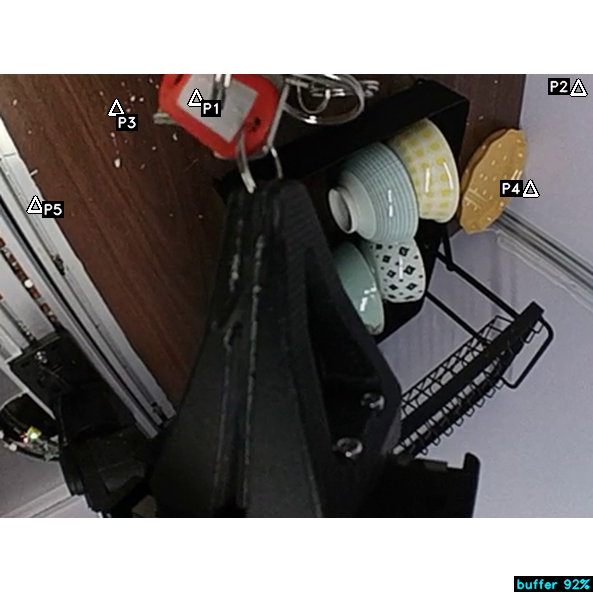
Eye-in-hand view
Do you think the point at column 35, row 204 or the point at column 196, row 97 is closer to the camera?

the point at column 196, row 97

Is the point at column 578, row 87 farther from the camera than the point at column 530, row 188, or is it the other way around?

the point at column 530, row 188

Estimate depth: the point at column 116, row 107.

31.5 cm

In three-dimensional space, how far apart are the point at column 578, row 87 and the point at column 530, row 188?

22.7 cm

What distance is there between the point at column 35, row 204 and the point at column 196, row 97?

28.1 cm

